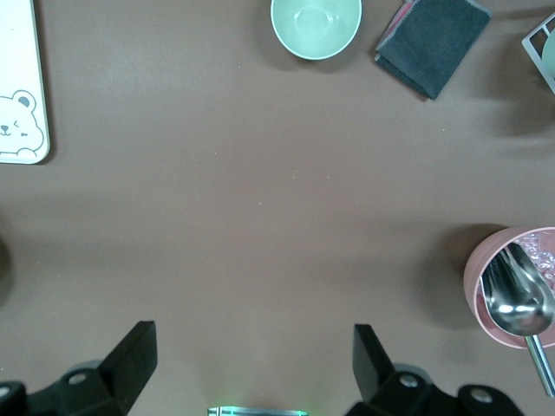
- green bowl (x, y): <316, 27>
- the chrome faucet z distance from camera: Not in frame
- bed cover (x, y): No bed cover in this image
